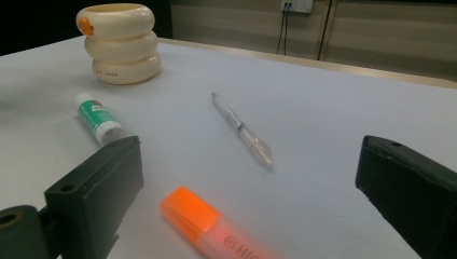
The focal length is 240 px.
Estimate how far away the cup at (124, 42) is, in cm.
32.7
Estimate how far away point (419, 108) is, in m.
0.281
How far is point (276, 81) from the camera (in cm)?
34.7
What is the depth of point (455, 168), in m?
0.200
